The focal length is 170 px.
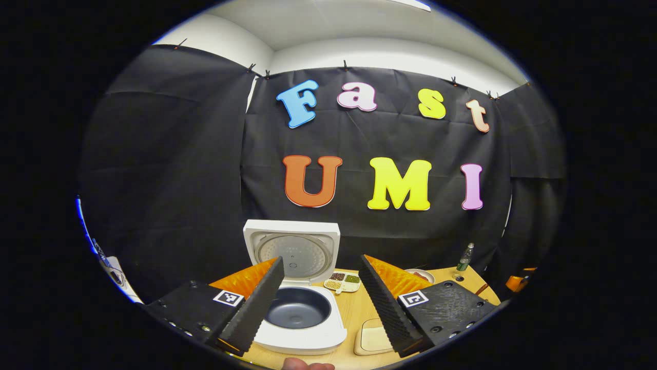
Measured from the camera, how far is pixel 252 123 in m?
0.810

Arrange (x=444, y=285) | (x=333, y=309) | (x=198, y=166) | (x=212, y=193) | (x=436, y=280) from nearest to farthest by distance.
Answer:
(x=444, y=285) < (x=333, y=309) < (x=436, y=280) < (x=198, y=166) < (x=212, y=193)

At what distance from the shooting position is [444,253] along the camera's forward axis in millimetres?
693

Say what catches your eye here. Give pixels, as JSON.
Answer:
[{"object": "white rice cooker", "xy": [303, 329]}, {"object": "flat cream tray", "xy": [374, 339]}]

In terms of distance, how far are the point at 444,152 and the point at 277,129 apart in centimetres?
92.7

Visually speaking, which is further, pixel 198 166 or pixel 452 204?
pixel 452 204

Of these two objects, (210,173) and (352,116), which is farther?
(352,116)

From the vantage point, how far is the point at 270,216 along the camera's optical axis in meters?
0.820

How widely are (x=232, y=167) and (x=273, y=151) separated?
24.4 centimetres

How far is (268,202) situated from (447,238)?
1012mm

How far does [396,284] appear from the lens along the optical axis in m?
0.085

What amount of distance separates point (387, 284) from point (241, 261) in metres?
0.963

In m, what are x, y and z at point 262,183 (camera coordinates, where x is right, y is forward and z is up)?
(-0.353, 0.818, 0.024)

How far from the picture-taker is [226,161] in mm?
723

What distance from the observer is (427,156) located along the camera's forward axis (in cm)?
72.9

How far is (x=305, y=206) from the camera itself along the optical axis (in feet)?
2.684

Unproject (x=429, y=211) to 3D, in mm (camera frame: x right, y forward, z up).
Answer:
(526, 727, -140)

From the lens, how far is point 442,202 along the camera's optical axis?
0.701 m
